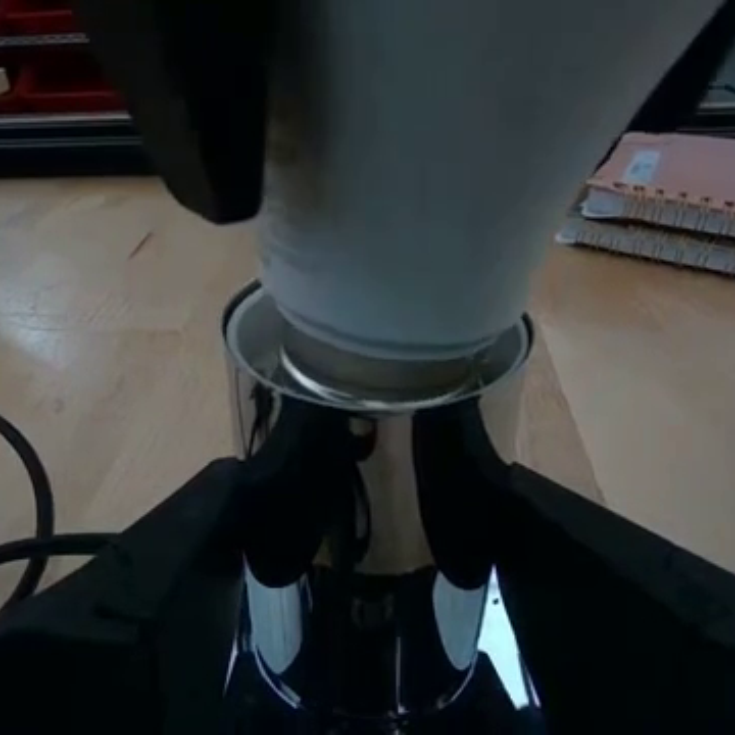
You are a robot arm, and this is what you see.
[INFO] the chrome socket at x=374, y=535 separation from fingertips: 0.8in
